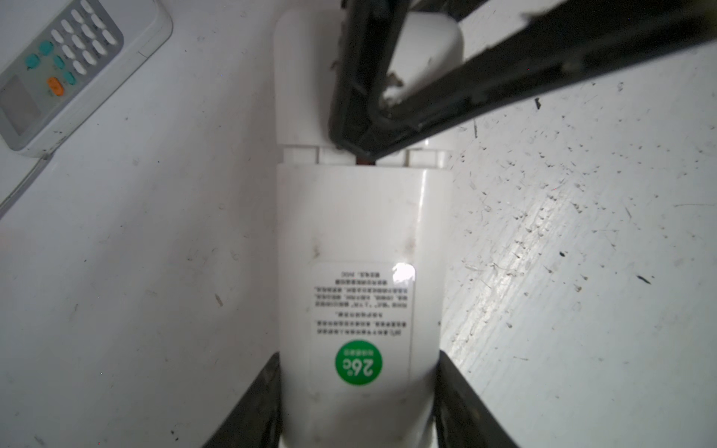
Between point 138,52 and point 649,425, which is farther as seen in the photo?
point 138,52

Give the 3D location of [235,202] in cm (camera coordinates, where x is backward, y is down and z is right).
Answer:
(-16.4, -1.0, -7.9)

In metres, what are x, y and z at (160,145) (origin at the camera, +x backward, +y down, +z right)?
(-0.171, -0.047, -0.134)

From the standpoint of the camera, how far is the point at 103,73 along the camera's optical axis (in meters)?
0.16

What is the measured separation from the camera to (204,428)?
0.16 m

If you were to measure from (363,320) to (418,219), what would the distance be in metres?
0.03

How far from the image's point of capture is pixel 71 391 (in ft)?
0.56

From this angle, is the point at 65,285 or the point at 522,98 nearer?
the point at 522,98

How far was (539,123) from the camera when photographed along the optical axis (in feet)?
0.48

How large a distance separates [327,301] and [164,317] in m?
0.15

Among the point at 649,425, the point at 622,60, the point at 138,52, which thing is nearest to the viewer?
the point at 622,60

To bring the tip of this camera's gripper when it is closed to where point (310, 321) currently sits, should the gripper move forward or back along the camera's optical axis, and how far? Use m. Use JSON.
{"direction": "back", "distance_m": 0.017}

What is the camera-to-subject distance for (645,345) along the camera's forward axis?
0.448ft

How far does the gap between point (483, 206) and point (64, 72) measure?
0.28 meters

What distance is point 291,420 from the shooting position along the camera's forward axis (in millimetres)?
82

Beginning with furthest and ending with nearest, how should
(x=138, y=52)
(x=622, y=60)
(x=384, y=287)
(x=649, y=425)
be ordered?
1. (x=138, y=52)
2. (x=649, y=425)
3. (x=384, y=287)
4. (x=622, y=60)

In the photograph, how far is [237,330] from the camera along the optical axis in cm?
16.0

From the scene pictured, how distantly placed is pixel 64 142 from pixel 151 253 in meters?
0.10

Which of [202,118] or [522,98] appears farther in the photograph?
[202,118]

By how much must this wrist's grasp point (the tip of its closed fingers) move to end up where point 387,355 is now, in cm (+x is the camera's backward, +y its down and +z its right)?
(1.6, -1.1, 1.0)

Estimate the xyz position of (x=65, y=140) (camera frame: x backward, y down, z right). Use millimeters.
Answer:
(-178, -51, -207)

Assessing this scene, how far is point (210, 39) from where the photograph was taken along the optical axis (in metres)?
0.17

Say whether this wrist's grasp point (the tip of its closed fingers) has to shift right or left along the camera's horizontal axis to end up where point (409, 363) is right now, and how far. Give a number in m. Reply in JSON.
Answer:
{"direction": "right", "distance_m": 0.017}

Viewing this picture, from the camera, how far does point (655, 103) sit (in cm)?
14.0

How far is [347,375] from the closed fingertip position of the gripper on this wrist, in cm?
1.6

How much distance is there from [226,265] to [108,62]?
0.469ft

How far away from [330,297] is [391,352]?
25mm
